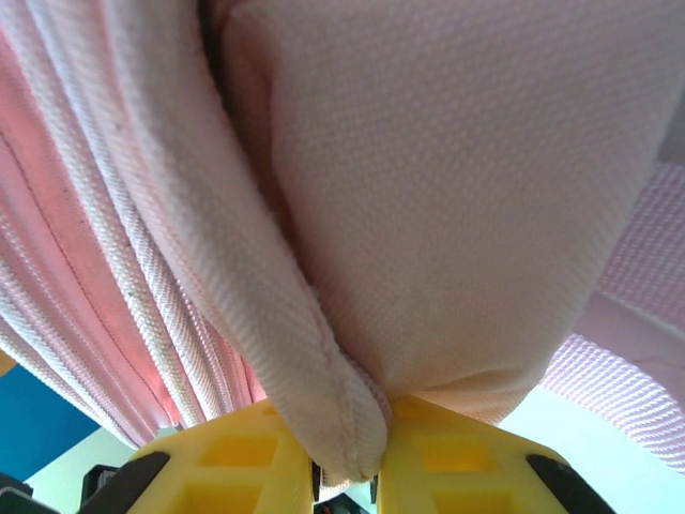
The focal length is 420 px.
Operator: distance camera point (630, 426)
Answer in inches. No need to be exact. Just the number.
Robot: 4
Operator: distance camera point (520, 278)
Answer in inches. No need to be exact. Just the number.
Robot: 3
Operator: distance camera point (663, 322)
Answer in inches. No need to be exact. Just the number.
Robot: 3
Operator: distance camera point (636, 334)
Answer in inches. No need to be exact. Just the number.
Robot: 3
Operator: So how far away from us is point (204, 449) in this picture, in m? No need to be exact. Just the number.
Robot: 0.07
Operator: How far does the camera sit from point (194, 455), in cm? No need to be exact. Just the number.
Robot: 6
